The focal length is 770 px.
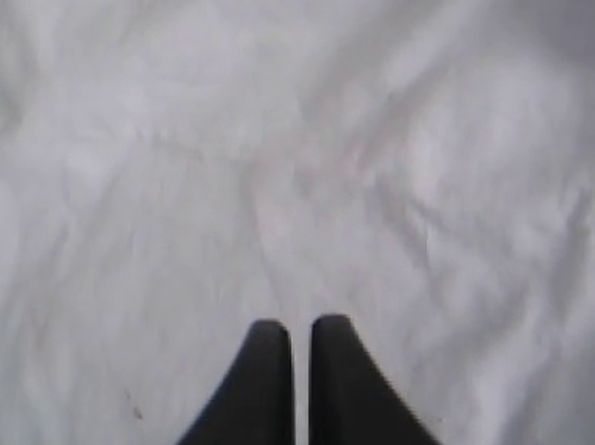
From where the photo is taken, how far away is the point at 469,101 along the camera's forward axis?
209 millimetres

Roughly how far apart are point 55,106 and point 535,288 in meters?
0.194

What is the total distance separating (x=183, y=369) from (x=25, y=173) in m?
0.106

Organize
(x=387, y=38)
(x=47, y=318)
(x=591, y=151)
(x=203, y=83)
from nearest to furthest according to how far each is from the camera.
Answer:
(x=591, y=151) → (x=387, y=38) → (x=203, y=83) → (x=47, y=318)

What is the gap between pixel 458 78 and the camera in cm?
21.0

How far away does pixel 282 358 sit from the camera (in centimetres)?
10.3

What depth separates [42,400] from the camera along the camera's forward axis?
1.064ft

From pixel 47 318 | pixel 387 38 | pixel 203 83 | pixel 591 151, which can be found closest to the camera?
pixel 591 151

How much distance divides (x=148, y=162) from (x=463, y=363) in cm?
13.7

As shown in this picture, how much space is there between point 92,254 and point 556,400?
0.601 ft

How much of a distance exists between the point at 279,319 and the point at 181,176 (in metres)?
0.064

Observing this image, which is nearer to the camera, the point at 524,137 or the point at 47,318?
the point at 524,137

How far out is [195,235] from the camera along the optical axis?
274mm

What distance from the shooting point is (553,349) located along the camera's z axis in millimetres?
199

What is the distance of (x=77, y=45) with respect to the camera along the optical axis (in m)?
0.292

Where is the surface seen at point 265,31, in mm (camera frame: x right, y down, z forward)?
(-11, -63, 250)

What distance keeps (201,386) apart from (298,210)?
75mm

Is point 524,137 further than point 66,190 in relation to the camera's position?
No

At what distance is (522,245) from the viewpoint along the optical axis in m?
0.203

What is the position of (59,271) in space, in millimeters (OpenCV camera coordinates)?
(-97, 20, 315)

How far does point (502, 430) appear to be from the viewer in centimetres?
20.7

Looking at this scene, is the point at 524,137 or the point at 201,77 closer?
the point at 524,137

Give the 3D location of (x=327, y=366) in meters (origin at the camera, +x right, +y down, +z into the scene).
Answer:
(0.004, 0.018, 0.101)
